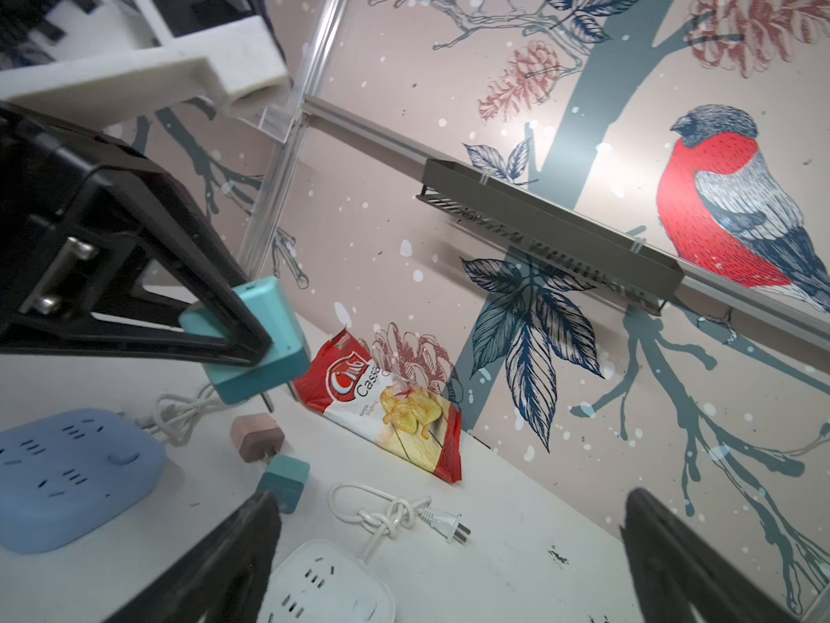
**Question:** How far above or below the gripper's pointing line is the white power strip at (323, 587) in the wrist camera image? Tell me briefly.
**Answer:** Roughly 22.0 centimeters down.

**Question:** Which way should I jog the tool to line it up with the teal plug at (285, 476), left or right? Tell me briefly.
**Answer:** Left.

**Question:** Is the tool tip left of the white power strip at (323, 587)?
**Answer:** No.

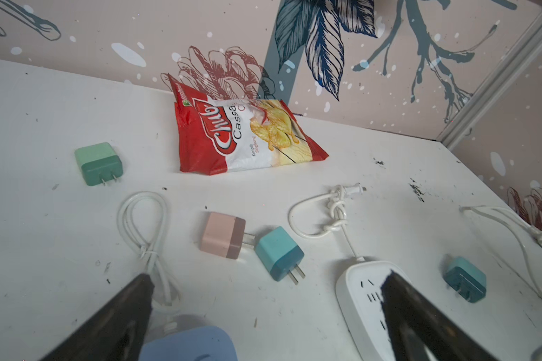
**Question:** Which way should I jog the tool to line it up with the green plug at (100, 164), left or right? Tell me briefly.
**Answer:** Left.

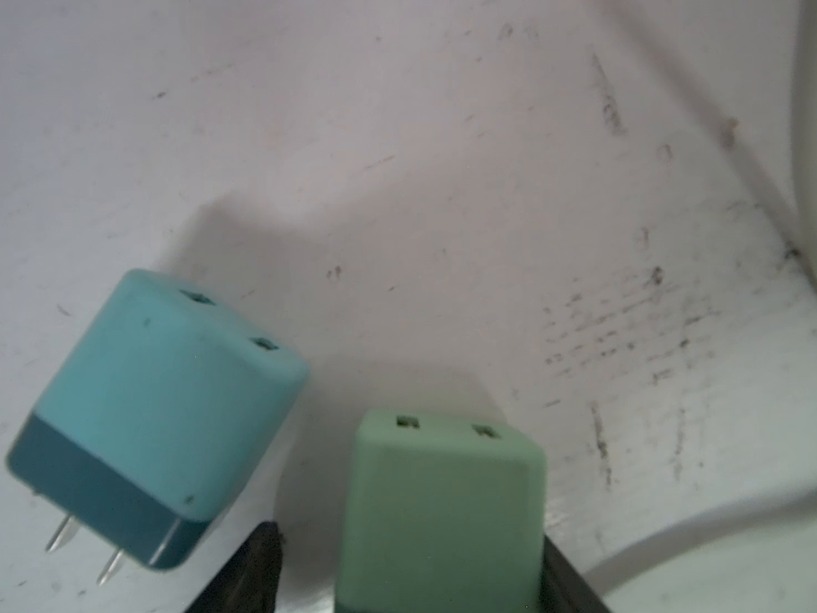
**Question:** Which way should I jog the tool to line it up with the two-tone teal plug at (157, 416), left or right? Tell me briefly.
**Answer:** Left.

